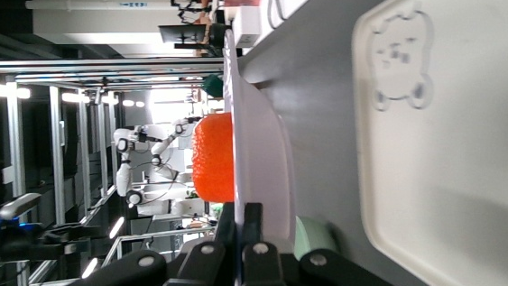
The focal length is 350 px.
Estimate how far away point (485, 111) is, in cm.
25.4
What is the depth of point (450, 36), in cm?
28.7
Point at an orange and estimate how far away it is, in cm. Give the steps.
Position in the image: (213, 161)
Edge pixels: (212, 114), (212, 201)
Size in the image = 201 - 114 = 87 px
Actual size ≈ 5.6 cm
Distance = focal length × actual size / size in the image = 350 × 5.6 / 87 = 22.5 cm
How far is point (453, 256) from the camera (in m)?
0.29
